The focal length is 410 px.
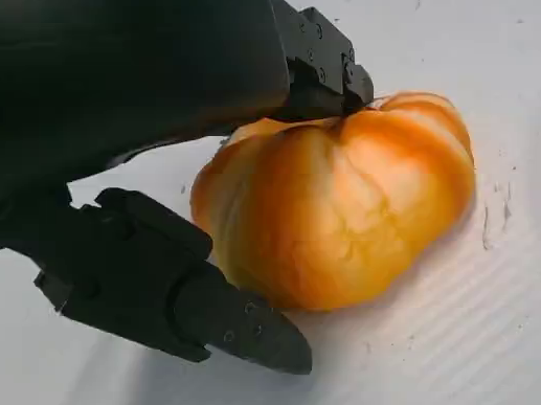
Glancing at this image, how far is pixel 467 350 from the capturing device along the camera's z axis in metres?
0.119

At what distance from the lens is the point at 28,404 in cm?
17.4

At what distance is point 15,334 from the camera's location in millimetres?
203

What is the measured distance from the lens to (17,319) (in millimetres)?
209

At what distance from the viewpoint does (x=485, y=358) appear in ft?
0.380

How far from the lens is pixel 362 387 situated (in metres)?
0.125

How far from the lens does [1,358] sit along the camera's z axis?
19.7cm

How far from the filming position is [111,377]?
6.52 inches

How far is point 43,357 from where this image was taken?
0.187m
